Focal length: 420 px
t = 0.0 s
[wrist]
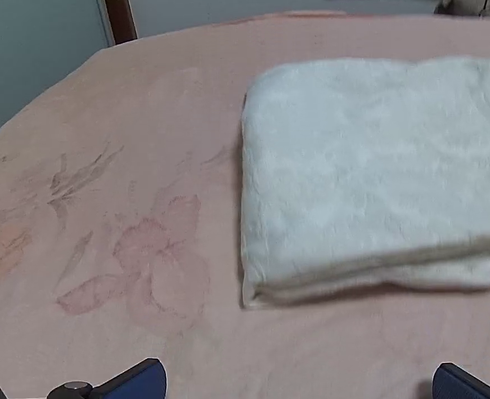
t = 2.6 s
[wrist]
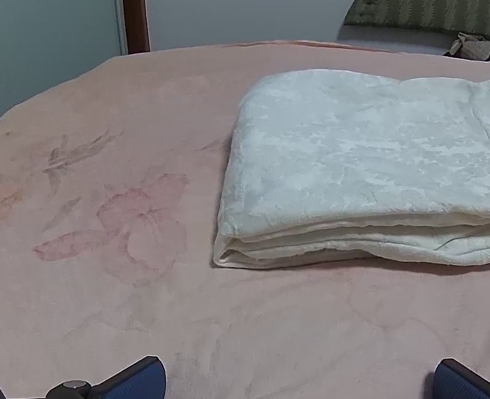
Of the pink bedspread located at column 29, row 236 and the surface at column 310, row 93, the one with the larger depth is the surface at column 310, row 93.
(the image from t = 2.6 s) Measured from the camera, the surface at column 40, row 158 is 0.325 m away.
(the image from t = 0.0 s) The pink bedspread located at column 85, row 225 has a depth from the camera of 0.265 m.
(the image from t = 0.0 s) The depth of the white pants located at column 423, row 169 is 0.221 m.
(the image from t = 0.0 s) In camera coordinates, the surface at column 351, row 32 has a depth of 0.543 m.
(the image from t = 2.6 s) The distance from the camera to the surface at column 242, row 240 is 0.186 m.
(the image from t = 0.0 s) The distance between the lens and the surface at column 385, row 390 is 0.145 m.
